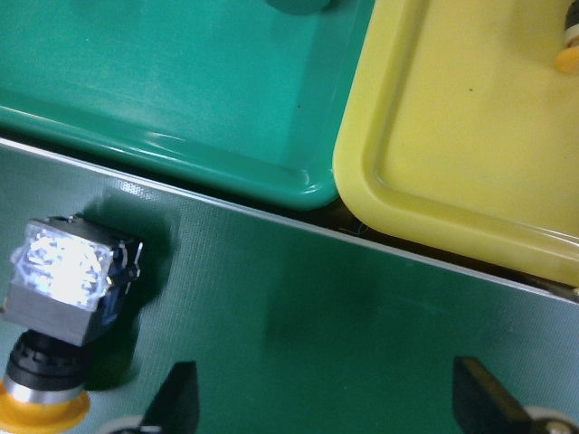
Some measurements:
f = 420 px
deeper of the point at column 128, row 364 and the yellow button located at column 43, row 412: point at column 128, row 364
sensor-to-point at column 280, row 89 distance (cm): 23.6
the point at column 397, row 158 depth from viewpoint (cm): 23.4
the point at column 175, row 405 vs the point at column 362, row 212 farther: point at column 362, row 212
